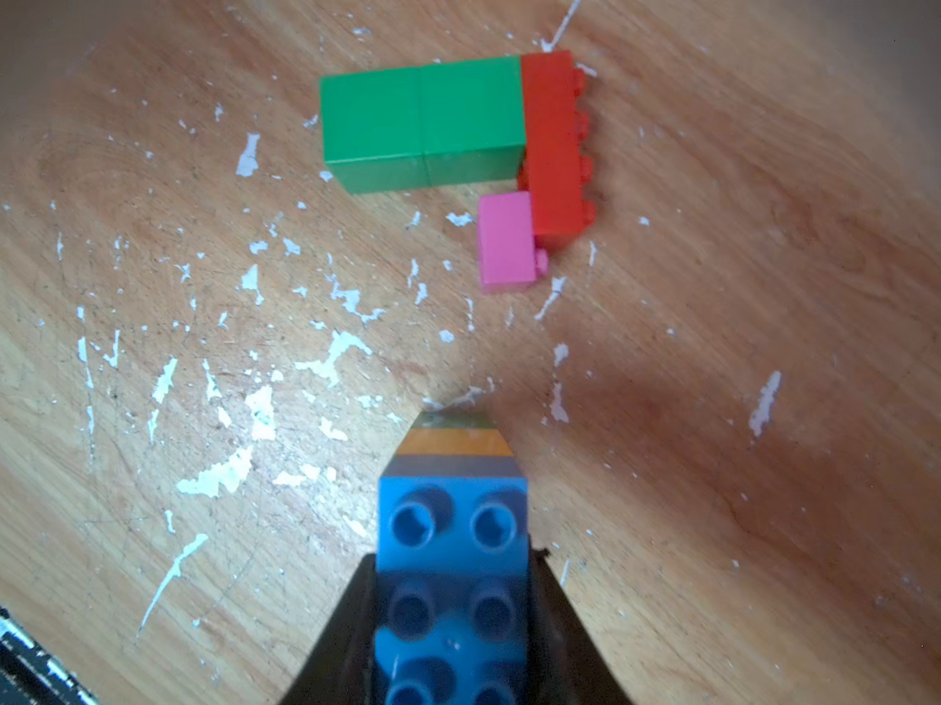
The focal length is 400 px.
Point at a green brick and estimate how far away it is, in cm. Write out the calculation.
Pixel: (474, 139)
Edge pixels: (421, 124), (523, 117)
Apparent span = sqrt((523 - 421)**2 + (124 - 117)**2) = 102 px
Physical span ~ 3.9 cm
Distance from the camera = focal length * physical span / apparent span = 400 * 3.9 / 102 = 15.3 cm
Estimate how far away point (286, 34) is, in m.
0.182
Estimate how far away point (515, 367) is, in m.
0.177
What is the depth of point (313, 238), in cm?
18.0
